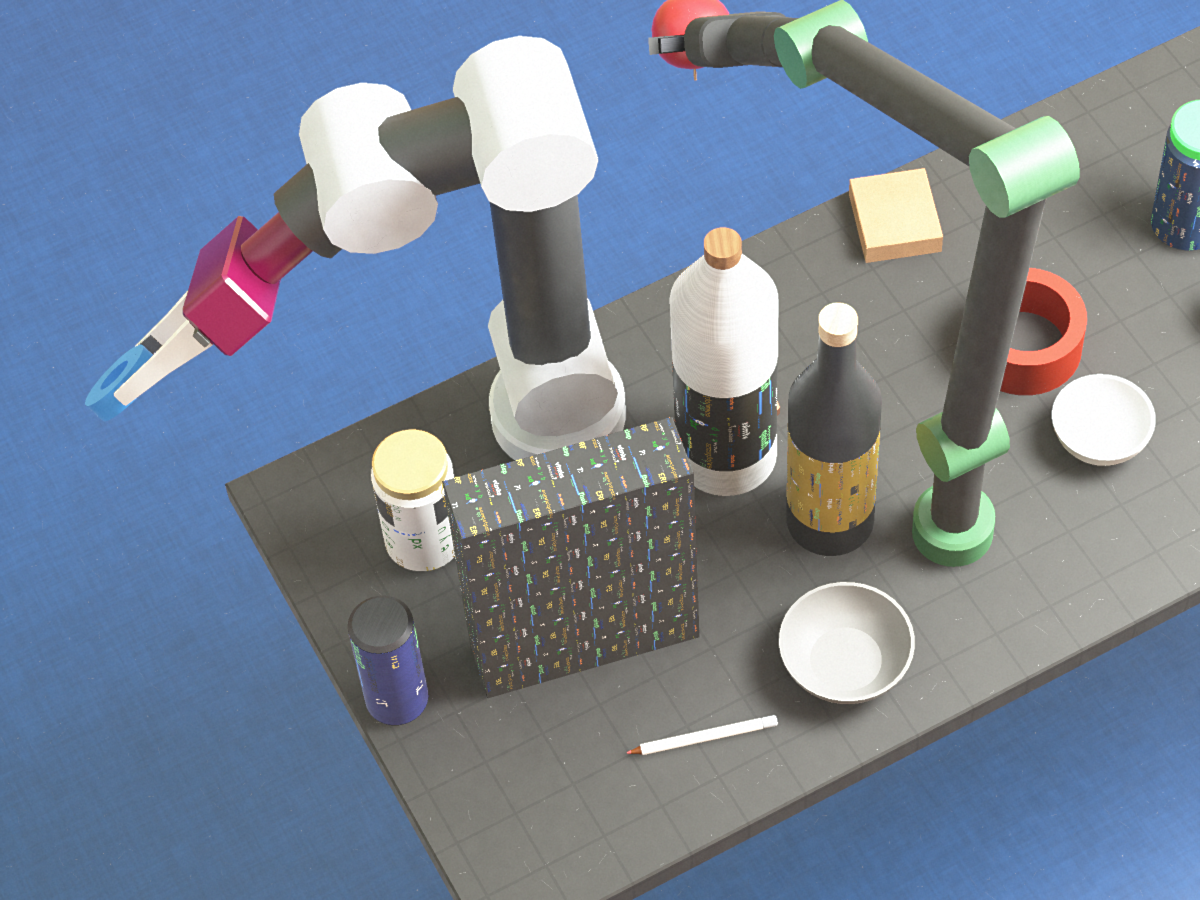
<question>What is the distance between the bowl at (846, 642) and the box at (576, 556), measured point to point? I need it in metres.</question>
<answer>about 0.29 meters</answer>
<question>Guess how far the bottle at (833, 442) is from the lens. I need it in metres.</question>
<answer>about 2.37 meters</answer>
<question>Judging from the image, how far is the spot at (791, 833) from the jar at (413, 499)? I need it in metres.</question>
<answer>about 1.01 meters</answer>
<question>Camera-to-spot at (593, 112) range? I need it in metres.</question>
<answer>about 3.85 meters</answer>
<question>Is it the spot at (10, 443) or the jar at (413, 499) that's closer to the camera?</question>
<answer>the jar at (413, 499)</answer>
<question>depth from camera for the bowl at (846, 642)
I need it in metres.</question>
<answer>about 2.47 meters</answer>
